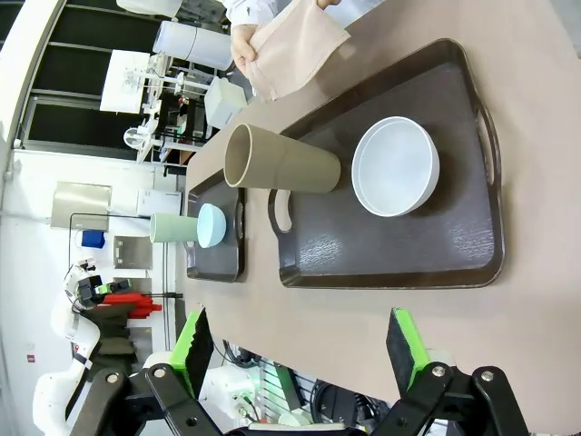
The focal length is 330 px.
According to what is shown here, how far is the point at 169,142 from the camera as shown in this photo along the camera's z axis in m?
2.953

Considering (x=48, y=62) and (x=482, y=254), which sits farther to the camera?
(x=48, y=62)

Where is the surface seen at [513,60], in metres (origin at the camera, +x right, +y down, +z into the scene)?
(0.246, -0.183, 0.277)

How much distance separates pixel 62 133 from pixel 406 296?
4578 millimetres

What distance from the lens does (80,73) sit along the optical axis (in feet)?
11.492

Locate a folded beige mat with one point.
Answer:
(295, 50)

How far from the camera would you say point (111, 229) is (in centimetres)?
385.1

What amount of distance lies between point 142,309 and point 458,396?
443.1 centimetres

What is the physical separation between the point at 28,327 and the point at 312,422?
421.2 cm

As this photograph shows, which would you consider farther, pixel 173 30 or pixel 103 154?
pixel 103 154

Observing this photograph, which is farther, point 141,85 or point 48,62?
point 48,62

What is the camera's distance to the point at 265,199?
688 millimetres

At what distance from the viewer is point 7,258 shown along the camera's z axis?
3006mm

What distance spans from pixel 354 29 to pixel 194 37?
9.660 ft

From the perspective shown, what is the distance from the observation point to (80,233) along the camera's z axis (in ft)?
11.811

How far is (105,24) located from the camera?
141.77 inches

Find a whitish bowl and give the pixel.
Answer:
(397, 165)

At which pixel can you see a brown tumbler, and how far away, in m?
[282,163], 0.430 m

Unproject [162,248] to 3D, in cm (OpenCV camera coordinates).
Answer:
(-174.1, 31.1, 420.7)

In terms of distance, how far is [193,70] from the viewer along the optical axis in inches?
125.06
